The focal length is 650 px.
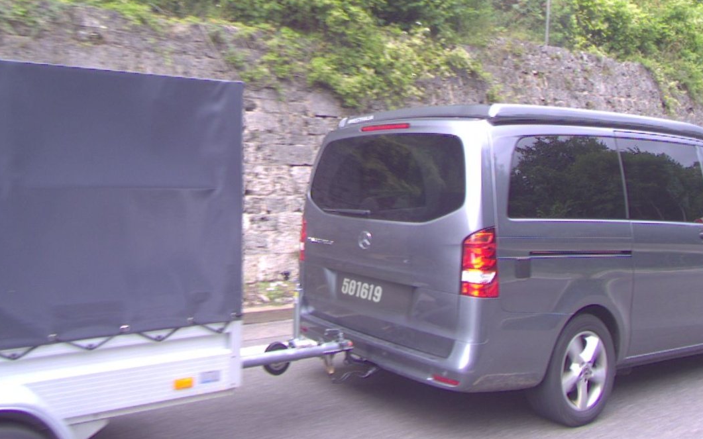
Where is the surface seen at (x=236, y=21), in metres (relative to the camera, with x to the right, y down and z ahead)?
(-1.51, -2.49, 8.31)

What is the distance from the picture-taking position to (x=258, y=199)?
286cm

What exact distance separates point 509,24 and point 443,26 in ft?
12.5

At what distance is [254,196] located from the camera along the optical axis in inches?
114

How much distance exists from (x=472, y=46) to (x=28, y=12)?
7106 millimetres

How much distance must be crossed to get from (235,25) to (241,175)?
233 inches

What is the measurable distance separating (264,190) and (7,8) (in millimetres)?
5220

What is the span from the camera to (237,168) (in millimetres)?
2809

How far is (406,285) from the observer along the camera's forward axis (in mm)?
3322

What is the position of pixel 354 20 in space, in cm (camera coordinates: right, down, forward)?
(2, -279, 944)

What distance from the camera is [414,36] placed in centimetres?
1004

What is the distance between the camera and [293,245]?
2.89m

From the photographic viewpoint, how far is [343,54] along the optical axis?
9195mm

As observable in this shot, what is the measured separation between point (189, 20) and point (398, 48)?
326 cm

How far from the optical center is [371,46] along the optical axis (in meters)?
9.45

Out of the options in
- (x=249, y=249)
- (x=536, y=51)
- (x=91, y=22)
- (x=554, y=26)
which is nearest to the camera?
(x=249, y=249)

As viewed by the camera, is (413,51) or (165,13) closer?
(165,13)

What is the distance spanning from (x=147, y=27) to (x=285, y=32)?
1.98 metres

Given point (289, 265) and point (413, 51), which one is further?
point (413, 51)

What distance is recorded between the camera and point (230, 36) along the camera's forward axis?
8086 mm

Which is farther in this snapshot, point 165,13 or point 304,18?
point 304,18

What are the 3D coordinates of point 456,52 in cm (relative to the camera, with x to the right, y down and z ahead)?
(165, -258, 1067)

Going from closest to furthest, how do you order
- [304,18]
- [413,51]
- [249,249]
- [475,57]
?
[249,249] < [304,18] < [413,51] < [475,57]
